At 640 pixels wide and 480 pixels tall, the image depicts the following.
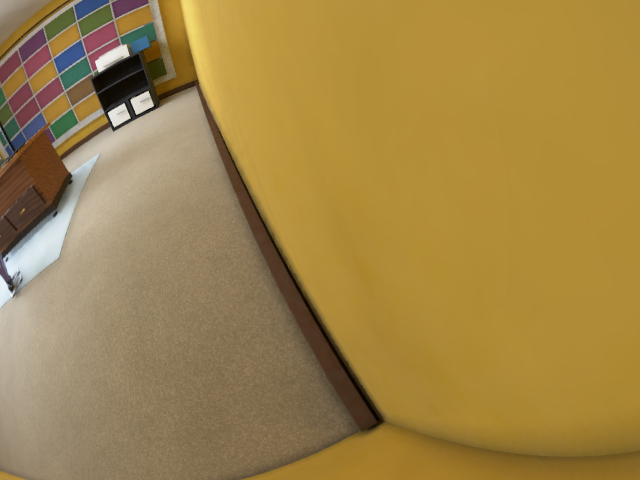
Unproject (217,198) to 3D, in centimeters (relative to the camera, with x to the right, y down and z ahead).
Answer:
(-54.1, -21.9, 118.4)

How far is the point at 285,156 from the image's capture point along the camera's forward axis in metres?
0.326

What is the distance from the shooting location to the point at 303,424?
57.0 cm

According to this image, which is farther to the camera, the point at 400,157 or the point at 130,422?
the point at 130,422

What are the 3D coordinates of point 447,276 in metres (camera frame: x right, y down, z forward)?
(0.074, 0.021, 0.126)

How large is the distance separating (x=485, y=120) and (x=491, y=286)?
7.7 cm

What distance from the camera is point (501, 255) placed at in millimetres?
85

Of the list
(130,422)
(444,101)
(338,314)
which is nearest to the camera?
(444,101)

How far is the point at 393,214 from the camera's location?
6.07 inches

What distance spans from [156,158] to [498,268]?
7.036ft

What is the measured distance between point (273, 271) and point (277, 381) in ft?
1.198

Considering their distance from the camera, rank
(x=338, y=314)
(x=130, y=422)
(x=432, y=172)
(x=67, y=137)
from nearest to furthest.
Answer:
(x=432, y=172), (x=338, y=314), (x=130, y=422), (x=67, y=137)

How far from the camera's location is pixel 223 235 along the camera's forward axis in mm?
1026

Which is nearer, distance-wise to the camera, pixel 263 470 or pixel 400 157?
pixel 400 157

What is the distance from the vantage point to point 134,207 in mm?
1210

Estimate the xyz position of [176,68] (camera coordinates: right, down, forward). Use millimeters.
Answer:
(-2299, -2748, 2693)

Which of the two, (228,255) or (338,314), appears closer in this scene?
(338,314)

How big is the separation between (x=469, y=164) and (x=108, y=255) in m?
1.543

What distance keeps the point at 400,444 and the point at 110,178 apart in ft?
8.096

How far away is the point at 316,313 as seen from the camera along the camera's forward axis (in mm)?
743

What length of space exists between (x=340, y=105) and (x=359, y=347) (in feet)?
1.276

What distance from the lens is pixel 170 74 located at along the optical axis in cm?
267.3

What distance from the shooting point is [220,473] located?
0.449 meters
